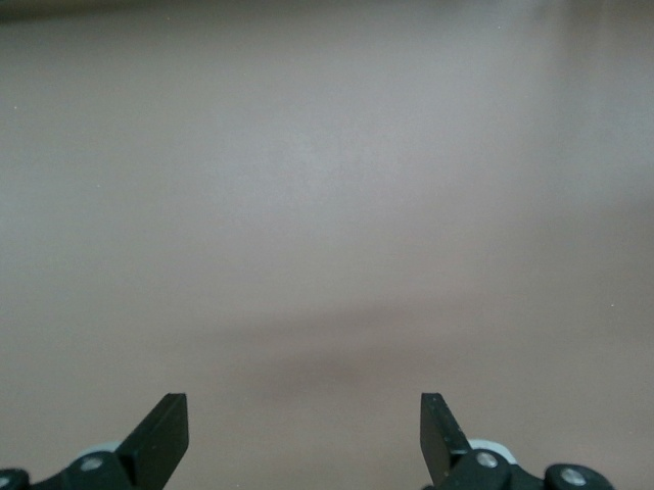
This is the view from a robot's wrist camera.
Comparing pixel (636, 456) and pixel (176, 454), the more distant object is pixel (636, 456).
Pixel (169, 106) and pixel (636, 456) are 94.4cm apart.
Pixel (240, 60) appears at a camera distance of 59.0cm.
